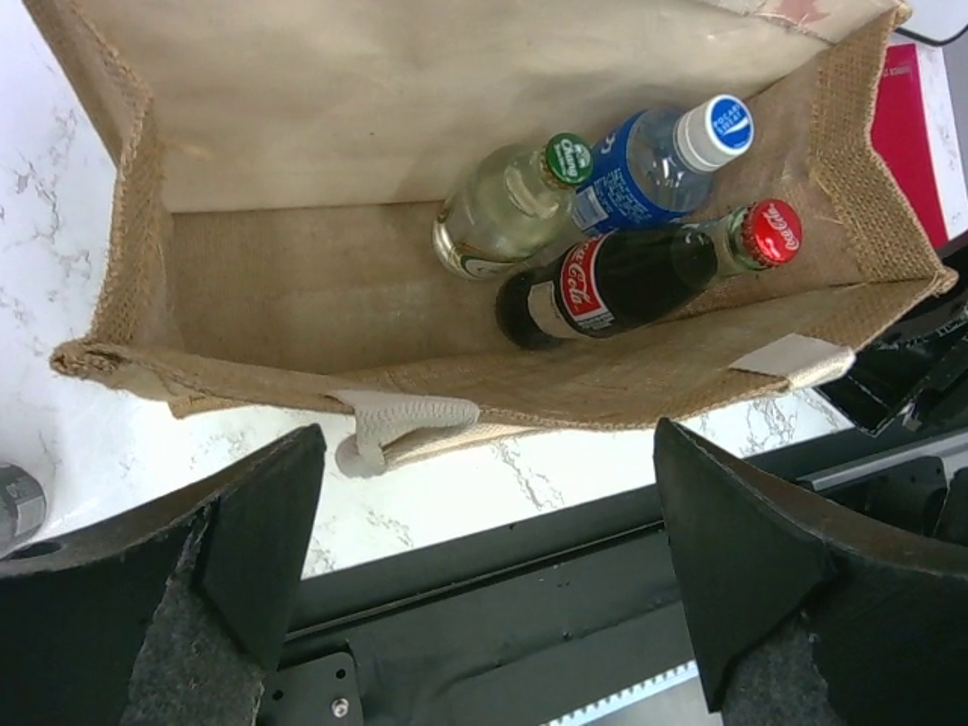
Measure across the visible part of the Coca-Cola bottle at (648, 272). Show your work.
True size ≈ 4.6 cm
Endpoints: (635, 230), (663, 315)
Size in pixels = √((663 − 635)² + (315 − 230)²) = 89 px
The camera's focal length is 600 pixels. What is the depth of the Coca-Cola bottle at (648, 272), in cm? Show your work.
Depth = focal length × true size ÷ size in pixels = 600 × 4.6 ÷ 89 = 31.0 cm
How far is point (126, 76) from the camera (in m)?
0.15
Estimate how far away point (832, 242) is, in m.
0.28
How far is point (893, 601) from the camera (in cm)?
6.0
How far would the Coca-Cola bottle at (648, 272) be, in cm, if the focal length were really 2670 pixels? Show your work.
Depth = focal length × true size ÷ size in pixels = 2670 × 4.6 ÷ 89 = 138.0 cm
